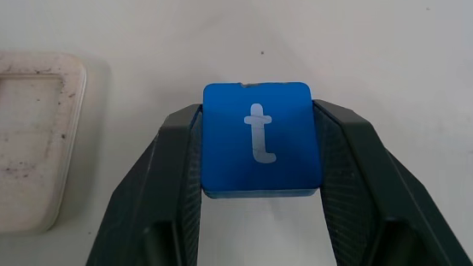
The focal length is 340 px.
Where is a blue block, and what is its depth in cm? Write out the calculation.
Pixel: (259, 145)
Endpoints: (261, 84), (261, 196)
Size in pixels = 196 - 84 = 112 px
Physical size ≈ 3.2 cm
Depth = focal length * physical size / size in pixels = 340 * 3.2 / 112 = 9.7 cm
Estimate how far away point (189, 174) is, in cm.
6.8
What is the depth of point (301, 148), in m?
0.091
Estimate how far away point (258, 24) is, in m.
0.141
